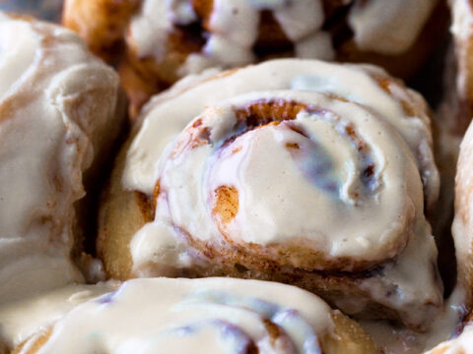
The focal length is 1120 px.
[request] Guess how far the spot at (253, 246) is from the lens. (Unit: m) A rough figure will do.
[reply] 0.25 metres.
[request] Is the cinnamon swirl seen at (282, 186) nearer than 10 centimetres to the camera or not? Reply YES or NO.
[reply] NO
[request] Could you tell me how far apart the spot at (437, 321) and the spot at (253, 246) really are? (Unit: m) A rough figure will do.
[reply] Roughly 0.05 metres.
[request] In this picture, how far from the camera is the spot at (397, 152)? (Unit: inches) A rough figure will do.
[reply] I'd estimate 10 inches.
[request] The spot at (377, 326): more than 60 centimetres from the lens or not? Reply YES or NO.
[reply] NO
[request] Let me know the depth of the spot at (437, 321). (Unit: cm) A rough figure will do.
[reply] Looks like 25 centimetres.
